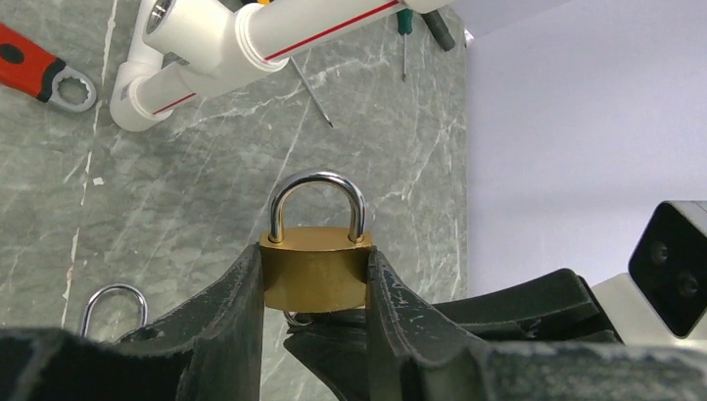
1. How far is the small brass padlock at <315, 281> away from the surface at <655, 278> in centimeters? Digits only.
13.7
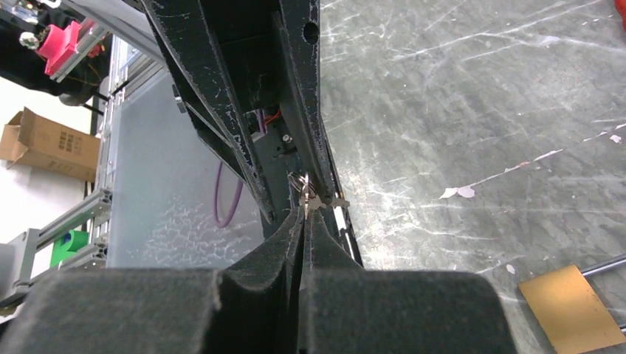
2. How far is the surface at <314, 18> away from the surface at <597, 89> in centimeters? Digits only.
29.6
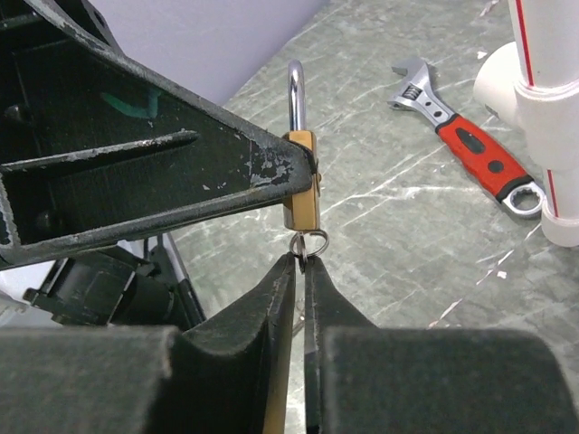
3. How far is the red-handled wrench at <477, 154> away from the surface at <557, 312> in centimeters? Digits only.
15.2
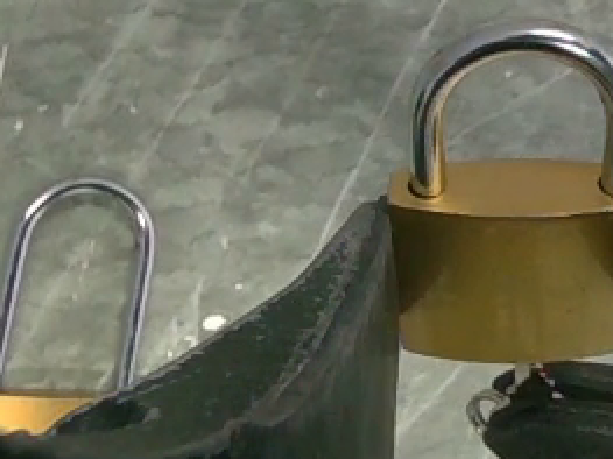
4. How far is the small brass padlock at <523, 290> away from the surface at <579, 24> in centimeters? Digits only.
37.8
